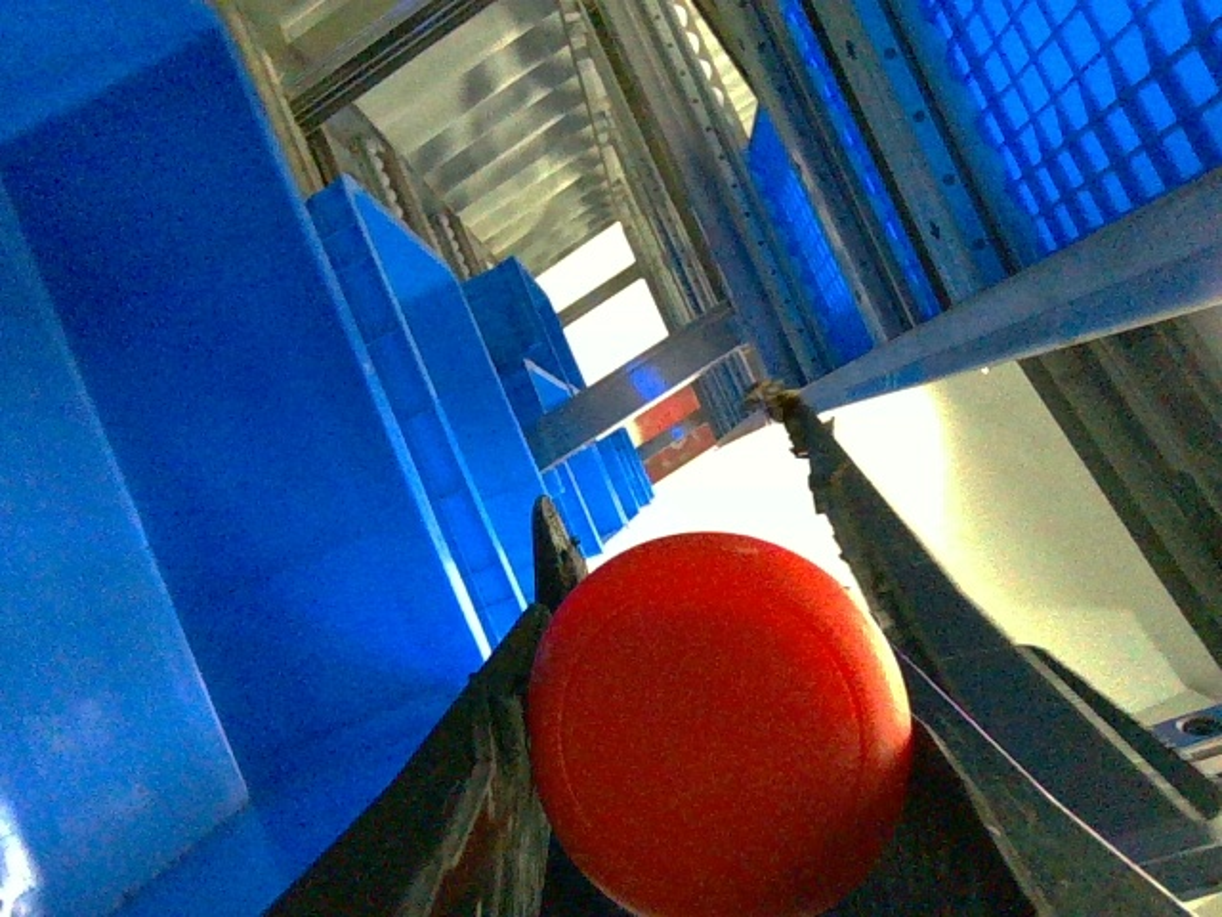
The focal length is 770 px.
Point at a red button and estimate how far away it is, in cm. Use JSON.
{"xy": [715, 717], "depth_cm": 6.9}
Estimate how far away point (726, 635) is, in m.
0.070
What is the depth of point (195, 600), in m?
0.472
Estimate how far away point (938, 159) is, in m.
0.388
